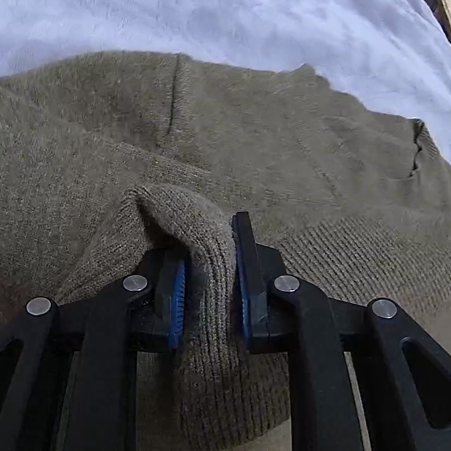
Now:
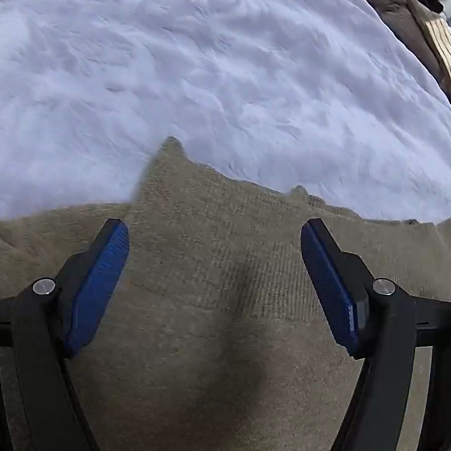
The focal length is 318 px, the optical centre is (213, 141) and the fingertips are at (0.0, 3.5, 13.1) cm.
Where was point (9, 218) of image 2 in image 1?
[10, 74]
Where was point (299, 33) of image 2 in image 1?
out of view
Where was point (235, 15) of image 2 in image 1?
out of view
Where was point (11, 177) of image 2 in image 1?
[13, 37]
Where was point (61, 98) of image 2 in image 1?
out of view
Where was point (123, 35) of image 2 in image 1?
out of view
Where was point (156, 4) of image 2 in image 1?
out of view
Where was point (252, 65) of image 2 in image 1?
out of view
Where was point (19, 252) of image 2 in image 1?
[18, 102]
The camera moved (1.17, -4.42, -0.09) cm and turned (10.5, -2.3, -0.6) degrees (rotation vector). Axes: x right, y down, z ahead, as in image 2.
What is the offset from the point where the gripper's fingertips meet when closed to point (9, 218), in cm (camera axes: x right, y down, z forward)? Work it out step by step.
Match in image 1: (10, 74)
Lens distortion: too large to triangulate
Depth by eye ≈ 12.3 cm
Right of the camera ≈ -9.5 cm
Down from the camera ≈ 3.6 cm
From the fingertips = (right, down, depth) − fingertips = (-9.5, 3.6, 12.3) − (0.0, 3.5, 13.1) = (-9.5, 0.1, -0.8) cm
If I closed now, would that point be between the fingertips? no
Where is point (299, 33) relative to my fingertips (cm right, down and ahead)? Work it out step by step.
Match in image 1: out of view, so can't triangulate
Depth by eye ≈ 29.8 cm
Right of the camera ≈ 8.6 cm
Down from the camera ≈ -11.0 cm
From the fingertips = (right, down, depth) − fingertips = (8.6, -11.0, 29.8) − (0.0, 3.5, 13.1) = (8.6, -14.5, 16.7) cm
If I closed now, would that point be between the fingertips? no
